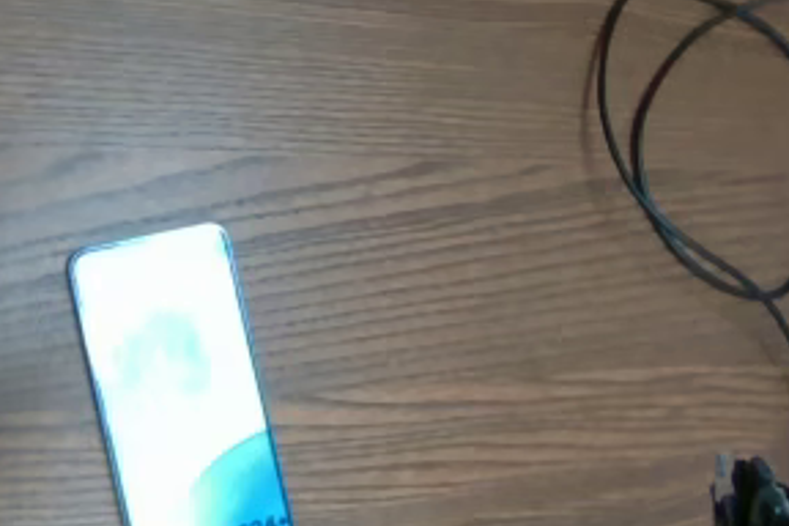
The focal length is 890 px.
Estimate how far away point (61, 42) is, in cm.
42.2
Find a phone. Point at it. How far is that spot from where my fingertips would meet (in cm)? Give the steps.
Where the fingertips would meet: at (292, 519), depth: about 9.5 cm
Phone: at (154, 283), depth: about 41.2 cm
Ahead = object depth - fingertip depth = 41.2 - 9.5 = 31.7 cm
Right of the fingertips: about -6.7 cm
Down from the fingertips: about 0.3 cm
Distance = sqrt(ahead^2 + right^2 + down^2) = sqrt(31.7^2 + (-6.7)^2 + 0.3^2) = 32.4 cm
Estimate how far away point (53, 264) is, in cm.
40.6
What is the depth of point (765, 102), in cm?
59.3
